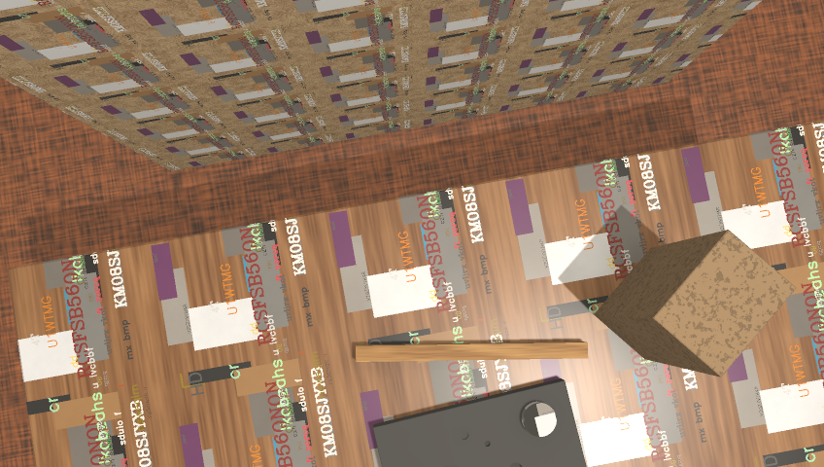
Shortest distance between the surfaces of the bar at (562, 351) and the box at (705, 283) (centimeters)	2.8
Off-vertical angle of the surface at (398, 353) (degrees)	90
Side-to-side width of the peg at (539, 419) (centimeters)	3.3
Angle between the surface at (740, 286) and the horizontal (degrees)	0
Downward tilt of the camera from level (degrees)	85
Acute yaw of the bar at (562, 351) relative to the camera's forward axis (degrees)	90
